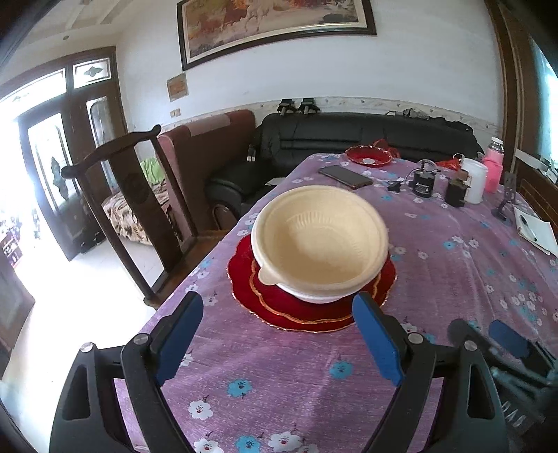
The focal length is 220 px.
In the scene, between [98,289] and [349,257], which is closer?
[349,257]

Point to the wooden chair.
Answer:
[115,181]

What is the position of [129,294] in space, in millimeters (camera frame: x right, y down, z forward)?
(-1139, 457, 1302)

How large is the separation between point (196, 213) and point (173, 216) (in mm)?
203

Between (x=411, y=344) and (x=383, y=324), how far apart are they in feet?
0.055

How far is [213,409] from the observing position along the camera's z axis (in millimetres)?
147

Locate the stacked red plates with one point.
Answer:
(291,307)

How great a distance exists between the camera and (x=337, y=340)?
208mm

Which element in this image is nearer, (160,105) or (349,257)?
(349,257)

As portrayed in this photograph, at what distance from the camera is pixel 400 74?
1131mm

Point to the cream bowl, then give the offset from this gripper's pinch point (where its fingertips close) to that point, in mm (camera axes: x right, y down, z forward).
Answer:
[319, 244], offset (52, -22, 140)

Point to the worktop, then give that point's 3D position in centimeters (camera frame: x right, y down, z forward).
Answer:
(453, 265), at (28.7, 5.0, 26.2)

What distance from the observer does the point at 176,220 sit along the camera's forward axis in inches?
57.01

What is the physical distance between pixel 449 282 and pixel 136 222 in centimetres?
210.5

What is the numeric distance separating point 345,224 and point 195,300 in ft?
0.708

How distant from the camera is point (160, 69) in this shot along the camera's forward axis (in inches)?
66.51

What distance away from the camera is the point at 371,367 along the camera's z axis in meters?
0.174

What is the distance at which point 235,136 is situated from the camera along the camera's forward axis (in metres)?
1.550

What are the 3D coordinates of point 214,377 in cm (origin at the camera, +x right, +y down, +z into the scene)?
(-6.5, 14.6, 17.7)

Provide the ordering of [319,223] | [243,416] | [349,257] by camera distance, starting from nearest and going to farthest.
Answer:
[243,416]
[349,257]
[319,223]

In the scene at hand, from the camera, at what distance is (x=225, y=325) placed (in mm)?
236
